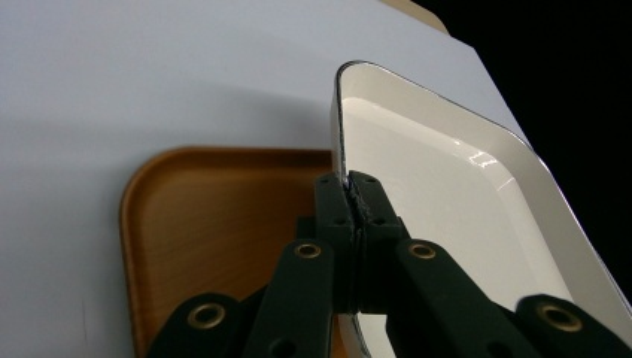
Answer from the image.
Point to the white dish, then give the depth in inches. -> (447, 202), 7.5 inches
